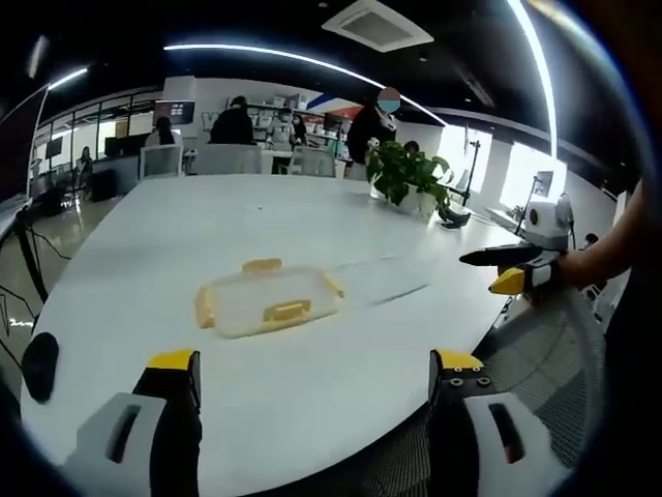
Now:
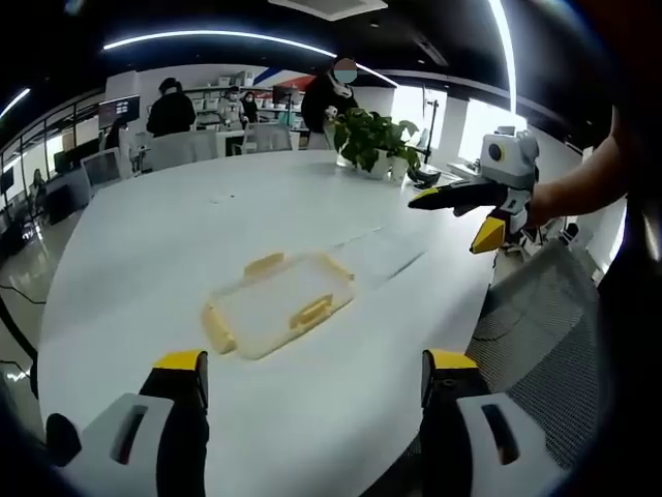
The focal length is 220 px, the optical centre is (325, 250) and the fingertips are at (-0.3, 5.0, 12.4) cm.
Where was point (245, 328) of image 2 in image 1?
[227, 313]
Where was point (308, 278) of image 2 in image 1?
[296, 284]
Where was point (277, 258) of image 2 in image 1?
[274, 263]
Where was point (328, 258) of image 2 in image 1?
[323, 273]
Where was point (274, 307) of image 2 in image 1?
[259, 302]
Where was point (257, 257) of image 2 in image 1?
[256, 258]
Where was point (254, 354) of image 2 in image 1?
[229, 334]
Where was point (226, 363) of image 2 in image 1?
[203, 336]
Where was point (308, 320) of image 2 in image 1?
[283, 318]
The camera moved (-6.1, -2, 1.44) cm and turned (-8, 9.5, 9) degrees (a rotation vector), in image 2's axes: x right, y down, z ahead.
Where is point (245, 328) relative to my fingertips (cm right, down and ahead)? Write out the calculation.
In image 1: (227, 313)
Lens distortion: small
Corrected for the turn = (227, 313) rotated by (8, -9.5, -9) degrees = (194, 303)
Shift in x = 194 - 245 = -51 px
Pixels from centre = 194 - 325 = -131 px
Depth = (focal length * move right - pixels from centre * move ahead) / shift = (220 * (-6.1) - (-131) * 1.44) / (-51) = (-1342 - (-188.64)) / (-51) = -1153.36 / (-51) = 22.6 cm
Right of the camera ≈ -9.0 cm
Down from the camera ≈ 8.7 cm
From the fingertips = (right, down, depth) - fingertips = (-9.0, 8.7, 22.6) - (-0.3, 5.0, 12.4) = (-8.7, 3.7, 10.2) cm
Would the fingertips close on that exact spot? no
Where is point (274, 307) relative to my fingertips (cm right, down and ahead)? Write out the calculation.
In image 1: (259, 302)
Lens distortion: small
Corrected for the turn = (259, 302) rotated by (8, -9.5, -9) degrees = (226, 286)
Shift in x = 226 - 274 = -48 px
Pixels from centre = 226 - 325 = -99 px
Depth = (focal length * move right - pixels from centre * move ahead) / shift = (220 * (-6.1) - (-99) * 1.44) / (-48) = (-1342 - (-142.56)) / (-48) = -1199.44 / (-48) = 25.0 cm
Right of the camera ≈ -6.0 cm
Down from the camera ≈ 6.6 cm
From the fingertips = (right, down, depth) - fingertips = (-6.0, 6.6, 25.0) - (-0.3, 5.0, 12.4) = (-5.7, 1.6, 12.6) cm
Would the fingertips close on that exact spot? no
